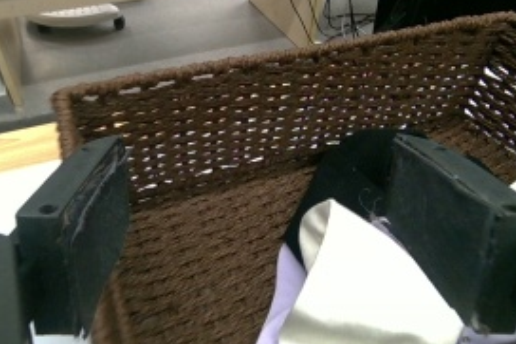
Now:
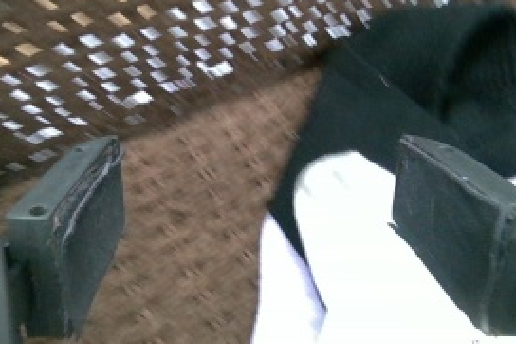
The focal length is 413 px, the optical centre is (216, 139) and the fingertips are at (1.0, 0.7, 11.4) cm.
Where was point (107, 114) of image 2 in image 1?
[184, 179]
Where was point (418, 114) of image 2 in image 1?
[372, 187]
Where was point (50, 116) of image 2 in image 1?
[156, 176]
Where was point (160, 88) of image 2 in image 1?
[220, 168]
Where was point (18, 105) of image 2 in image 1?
[143, 167]
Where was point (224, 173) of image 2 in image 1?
[255, 219]
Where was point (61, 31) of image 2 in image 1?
[179, 126]
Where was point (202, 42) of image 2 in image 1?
[249, 143]
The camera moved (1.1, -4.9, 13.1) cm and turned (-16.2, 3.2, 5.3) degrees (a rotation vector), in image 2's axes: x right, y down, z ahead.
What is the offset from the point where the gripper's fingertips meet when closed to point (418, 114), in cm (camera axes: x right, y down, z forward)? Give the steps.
In image 1: (372, 187)
Lens distortion: small
With the camera's turn undone = (372, 187) rotated by (16.2, -3.2, -5.3) degrees = (346, 56)
Shift in x = 346 - 418 = -72 px
Pixels from centre = 346 - 216 = 130 px
Depth = (focal length · move right - pixels from centre · move ahead) / shift = (413 · 1.1 - 130 · 13.1) / (-72) = (454.3 - 1703) / (-72) = -1248.7 / (-72) = 17.3 cm
Right of the camera = (x - centre x) · depth / focal length = (418 - 216) · 17.3 / 413 = 8.5 cm
Down from the camera = (y - centre y) · depth / focal length = (114 - 139) · 17.3 / 413 = -1.0 cm
Offset = (right, down, depth) - fingertips = (8.5, -1.0, 17.3) - (1.0, 0.7, 11.4) = (7.5, -1.7, 5.9) cm
Is that point where the fingertips would close? no
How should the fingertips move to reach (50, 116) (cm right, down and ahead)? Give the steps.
In image 1: (156, 176)
Lens distortion: small
With the camera's turn undone = (156, 176) rotated by (16.2, -3.2, -5.3) degrees = (129, 65)
Shift in x = 129 - 50 = 79 px
Pixels from centre = 129 - 216 = -87 px
Depth = (focal length · move right - pixels from centre · move ahead) / shift = (413 · 1.1 - (-87) · 13.1) / 79 = (454.3 - (-1139.7)) / 79 = 1594 / 79 = 20.2 cm
Right of the camera = (x - centre x) · depth / focal length = (50 - 216) · 20.2 / 413 = -8.1 cm
Down from the camera = (y - centre y) · depth / focal length = (116 - 139) · 20.2 / 413 = -1.1 cm
Offset = (right, down, depth) - fingertips = (-8.1, -1.1, 20.2) - (1.0, 0.7, 11.4) = (-9.1, -1.8, 8.8) cm
Is that point where the fingertips would close? no
